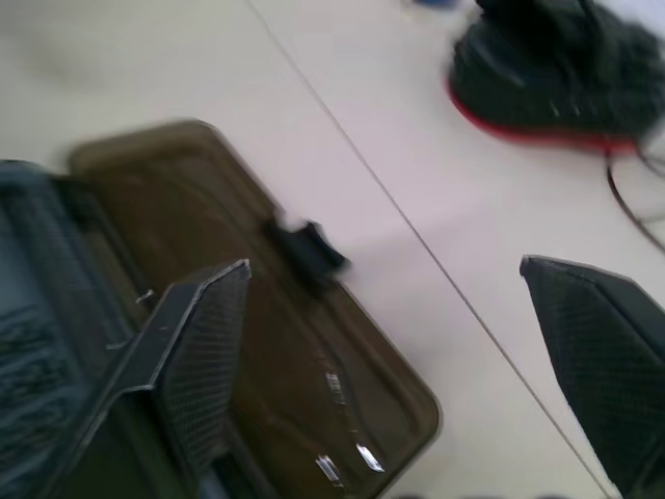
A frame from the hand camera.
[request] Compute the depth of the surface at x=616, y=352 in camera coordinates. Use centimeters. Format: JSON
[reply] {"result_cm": 6.8}
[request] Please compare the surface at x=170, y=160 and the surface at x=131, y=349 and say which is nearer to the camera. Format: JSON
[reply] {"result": "surface at x=131, y=349"}
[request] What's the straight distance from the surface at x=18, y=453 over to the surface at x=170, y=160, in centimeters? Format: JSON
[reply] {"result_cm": 15.5}
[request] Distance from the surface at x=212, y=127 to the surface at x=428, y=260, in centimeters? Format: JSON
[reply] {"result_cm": 15.9}
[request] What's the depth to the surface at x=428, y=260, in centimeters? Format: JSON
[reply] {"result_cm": 25.7}
